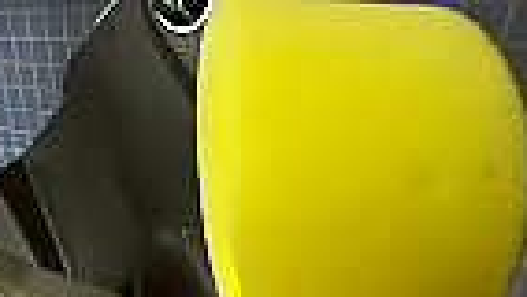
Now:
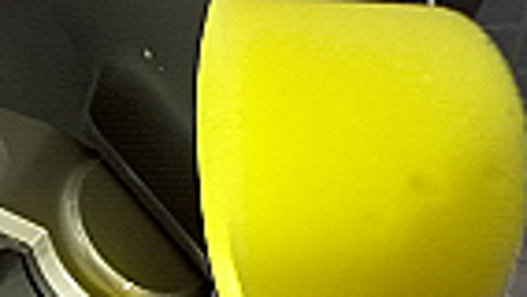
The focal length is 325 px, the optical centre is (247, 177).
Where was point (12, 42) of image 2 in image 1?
[78, 169]
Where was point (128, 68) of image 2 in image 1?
[169, 240]
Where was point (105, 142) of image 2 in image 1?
out of view
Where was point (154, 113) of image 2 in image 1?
[186, 280]
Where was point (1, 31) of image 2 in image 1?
[69, 157]
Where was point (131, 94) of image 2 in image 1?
[171, 264]
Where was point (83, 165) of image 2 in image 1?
out of view
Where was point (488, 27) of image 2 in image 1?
hidden
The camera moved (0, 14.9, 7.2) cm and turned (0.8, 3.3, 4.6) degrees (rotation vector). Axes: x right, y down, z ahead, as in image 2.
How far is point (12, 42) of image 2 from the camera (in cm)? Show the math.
Match in image 1: (78, 169)
Lens distortion: small
Without the rotation = (78, 169) rotated by (-0.8, -3.3, -4.6) degrees = (54, 188)
Parallax in y = 188 − 42 = 146 px
Pixels from centre = 188 − 177 = 11 px
Depth = (focal length × move down − pixels from centre × move ahead) ÷ parallax = (325 × 14.9 − 11 × 7.2) ÷ 146 = (4842.5 − 79.2) ÷ 146 = 4763.3 ÷ 146 = 32.6 cm
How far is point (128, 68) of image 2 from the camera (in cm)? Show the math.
Match in image 1: (169, 240)
Lens distortion: small
Without the rotation = (169, 240) rotated by (-0.8, -3.3, -4.6) degrees = (154, 253)
Parallax in y = 253 − 68 = 185 px
Pixels from centre = 253 − 177 = 76 px
Depth = (focal length × move down − pixels from centre × move ahead) ÷ parallax = (325 × 14.9 − 76 × 7.2) ÷ 185 = (4842.5 − 547.2) ÷ 185 = 4295.3 ÷ 185 = 23.2 cm
